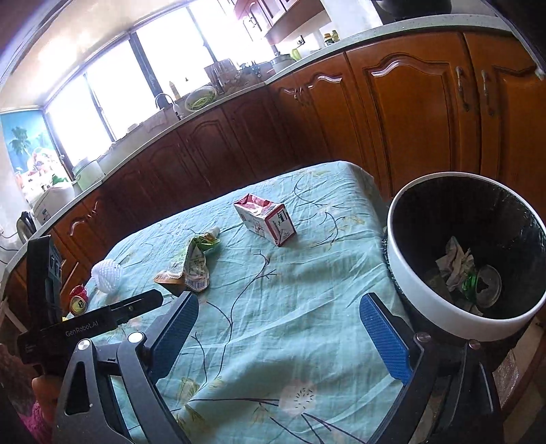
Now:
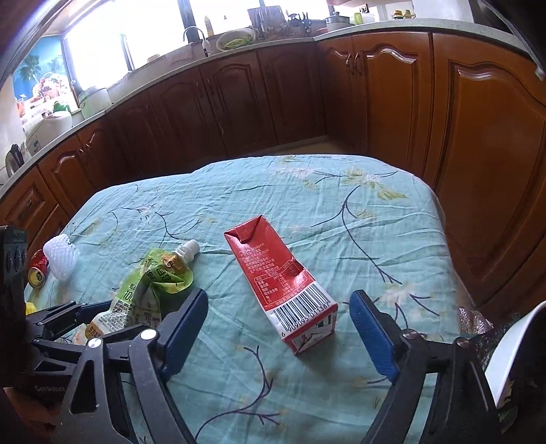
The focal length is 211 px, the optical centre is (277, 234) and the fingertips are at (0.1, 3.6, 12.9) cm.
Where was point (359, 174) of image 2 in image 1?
[303, 171]
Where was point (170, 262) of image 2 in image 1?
[205, 236]
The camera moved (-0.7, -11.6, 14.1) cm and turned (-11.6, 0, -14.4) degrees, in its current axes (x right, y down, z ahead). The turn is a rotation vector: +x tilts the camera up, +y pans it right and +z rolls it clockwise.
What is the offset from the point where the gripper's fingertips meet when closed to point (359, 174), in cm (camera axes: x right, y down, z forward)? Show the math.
Match in image 1: (303, 171)
Lens distortion: small
With the camera's turn undone = (303, 171) rotated by (11.6, 0, 14.4) degrees = (327, 131)
Shift in y = 131 - 174 = -43 px
Pixels from centre = 131 - 234 = -103 px
Depth = (focal length * move down - pixels from centre * move ahead) / shift = (211 * (-11.6) - (-103) * 14.1) / (-43) = (-2447.6 - (-1452.3)) / (-43) = -995.3 / (-43) = 23.1 cm
Right of the camera: about 9.8 cm
Down from the camera: about -7.1 cm
From the fingertips = (right, down, depth) - fingertips = (9.8, -7.1, 23.1) - (0.1, 3.6, 12.9) = (9.7, -10.7, 10.2) cm
If I closed now, would that point be between the fingertips? no
